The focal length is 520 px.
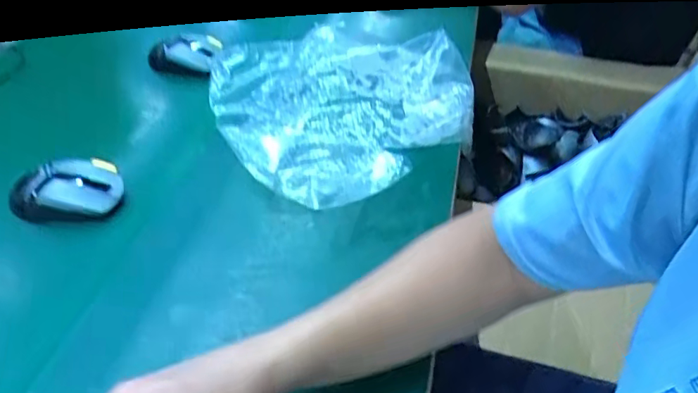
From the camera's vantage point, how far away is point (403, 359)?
40.0 cm

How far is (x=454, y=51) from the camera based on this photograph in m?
0.752

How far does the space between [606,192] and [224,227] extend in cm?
35.3

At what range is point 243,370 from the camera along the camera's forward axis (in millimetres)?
331

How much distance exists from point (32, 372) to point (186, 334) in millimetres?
114

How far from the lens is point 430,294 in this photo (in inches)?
15.55

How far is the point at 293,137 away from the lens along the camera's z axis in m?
0.595

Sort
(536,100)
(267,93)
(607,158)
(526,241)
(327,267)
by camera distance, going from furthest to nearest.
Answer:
(536,100), (267,93), (327,267), (526,241), (607,158)

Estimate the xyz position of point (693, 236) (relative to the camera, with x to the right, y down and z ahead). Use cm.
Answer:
(18.0, 2.1, 27.3)

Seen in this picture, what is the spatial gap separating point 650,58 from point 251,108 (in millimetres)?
856

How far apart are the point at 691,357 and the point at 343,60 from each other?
0.605 m

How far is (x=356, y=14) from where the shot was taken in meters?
0.888

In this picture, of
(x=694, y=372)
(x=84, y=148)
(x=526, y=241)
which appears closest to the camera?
(x=694, y=372)

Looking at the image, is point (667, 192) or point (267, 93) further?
point (267, 93)

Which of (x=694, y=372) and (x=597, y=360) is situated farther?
(x=597, y=360)

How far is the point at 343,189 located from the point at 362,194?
20 millimetres

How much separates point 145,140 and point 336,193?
0.623 meters

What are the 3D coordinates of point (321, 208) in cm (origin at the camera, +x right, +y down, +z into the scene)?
(-2.9, 1.3, 54.9)

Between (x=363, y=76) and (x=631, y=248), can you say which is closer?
(x=631, y=248)

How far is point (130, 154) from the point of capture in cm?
110.2

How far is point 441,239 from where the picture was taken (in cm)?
41.0

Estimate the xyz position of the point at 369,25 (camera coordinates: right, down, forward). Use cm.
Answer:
(3.8, -32.5, 100.0)

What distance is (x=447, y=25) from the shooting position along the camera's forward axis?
0.766m
